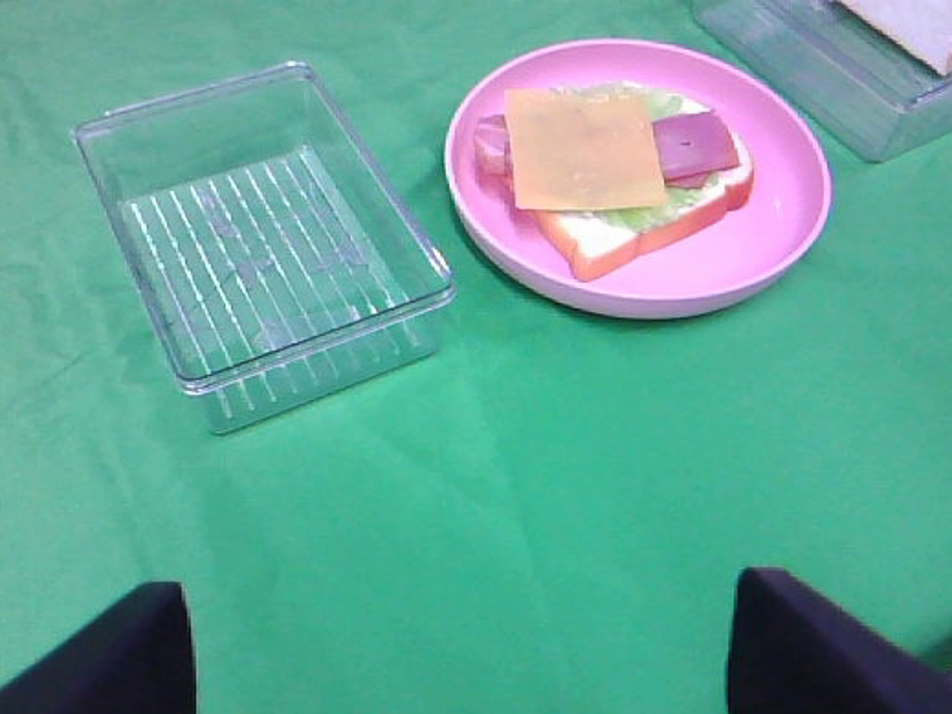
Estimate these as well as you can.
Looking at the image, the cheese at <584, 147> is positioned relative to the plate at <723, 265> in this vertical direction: up.
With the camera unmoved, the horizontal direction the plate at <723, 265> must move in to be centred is left.
